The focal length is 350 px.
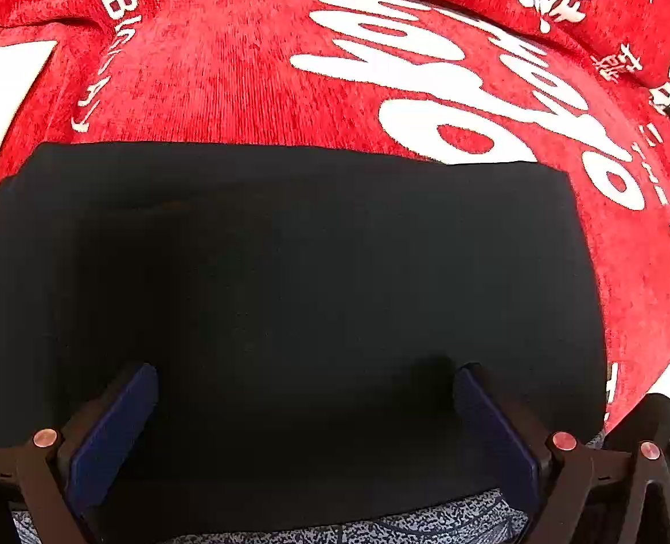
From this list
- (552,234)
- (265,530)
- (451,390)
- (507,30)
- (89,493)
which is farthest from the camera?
(507,30)

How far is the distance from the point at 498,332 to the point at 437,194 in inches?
2.55

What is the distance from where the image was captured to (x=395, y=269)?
0.14 metres

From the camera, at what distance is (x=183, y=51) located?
0.20 m

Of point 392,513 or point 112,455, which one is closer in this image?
point 112,455

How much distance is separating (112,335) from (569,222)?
220 millimetres

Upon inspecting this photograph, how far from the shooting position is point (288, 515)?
102 mm

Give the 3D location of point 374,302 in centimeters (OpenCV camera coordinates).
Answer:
(1.5, 1.1, 13.0)

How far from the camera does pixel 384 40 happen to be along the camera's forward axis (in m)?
0.25

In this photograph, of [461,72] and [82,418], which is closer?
[82,418]

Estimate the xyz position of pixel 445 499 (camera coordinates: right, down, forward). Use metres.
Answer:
(0.045, 0.087, 0.112)

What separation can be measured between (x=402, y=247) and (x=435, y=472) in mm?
89

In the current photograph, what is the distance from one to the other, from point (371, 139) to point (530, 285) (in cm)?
11.3

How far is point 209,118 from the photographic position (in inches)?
6.83

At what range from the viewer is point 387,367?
125mm

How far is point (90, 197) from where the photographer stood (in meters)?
0.12

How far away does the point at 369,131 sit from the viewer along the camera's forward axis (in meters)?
0.19

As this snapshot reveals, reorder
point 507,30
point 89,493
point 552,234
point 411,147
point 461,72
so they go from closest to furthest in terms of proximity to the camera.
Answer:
point 89,493
point 552,234
point 411,147
point 461,72
point 507,30

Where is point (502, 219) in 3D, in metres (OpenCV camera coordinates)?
(0.078, -0.024, 0.150)

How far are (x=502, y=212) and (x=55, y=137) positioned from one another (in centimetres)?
26.4

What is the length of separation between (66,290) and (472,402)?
0.15m

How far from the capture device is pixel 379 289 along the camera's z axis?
0.13 m

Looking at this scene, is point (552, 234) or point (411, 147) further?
point (411, 147)
